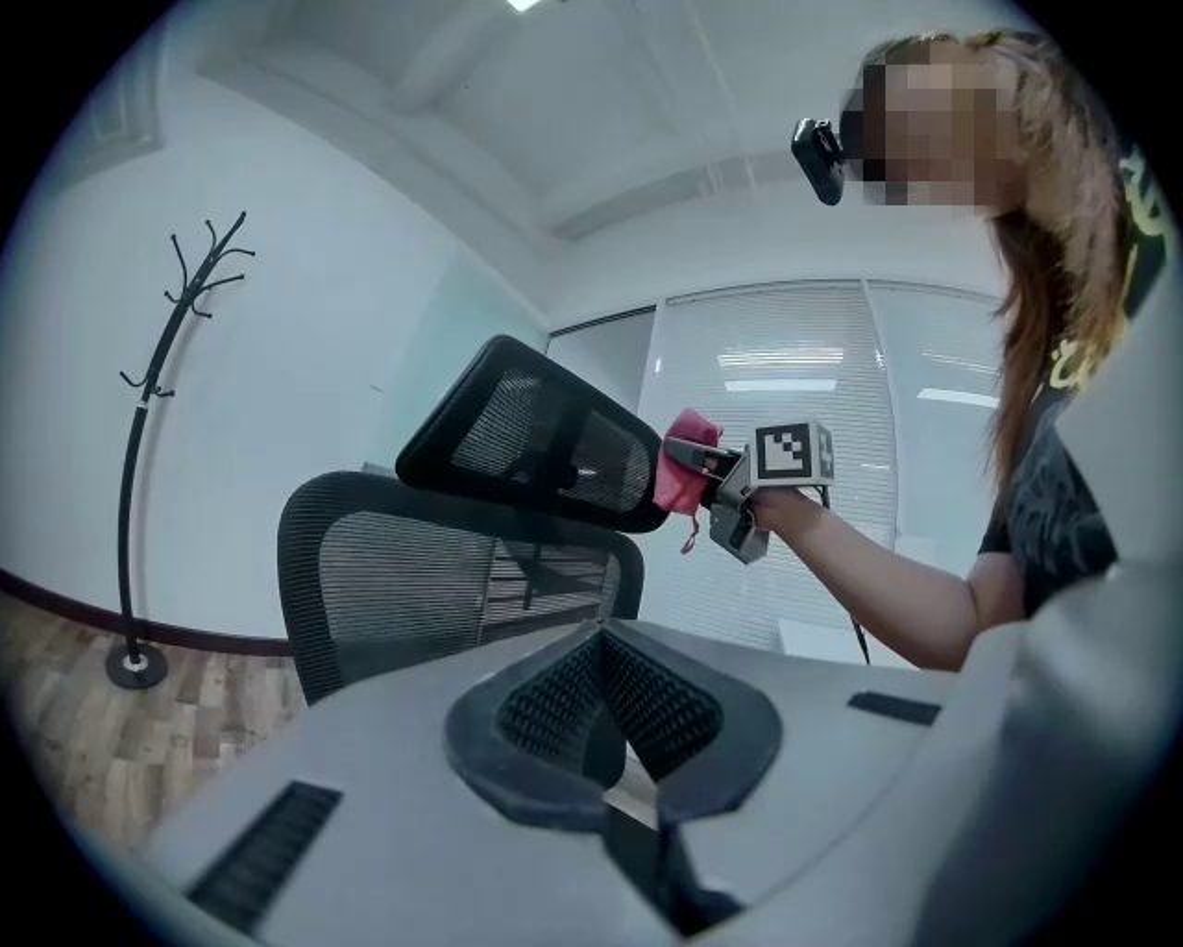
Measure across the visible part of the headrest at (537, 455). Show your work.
Actual size ≈ 17.2 cm
Edges: (526, 510), (557, 365)
Apparent size = √((557 - 526)² + (510 - 365)²) = 148 px
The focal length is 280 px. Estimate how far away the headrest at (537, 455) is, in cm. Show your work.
Depth = focal length · actual size / apparent size = 280 · 17.2 / 148 = 32.5 cm
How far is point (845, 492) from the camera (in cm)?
85.0
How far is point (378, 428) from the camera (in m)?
1.16
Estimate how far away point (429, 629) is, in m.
0.26
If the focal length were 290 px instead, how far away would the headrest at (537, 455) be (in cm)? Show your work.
Depth = focal length · actual size / apparent size = 290 · 17.2 / 148 = 33.7 cm
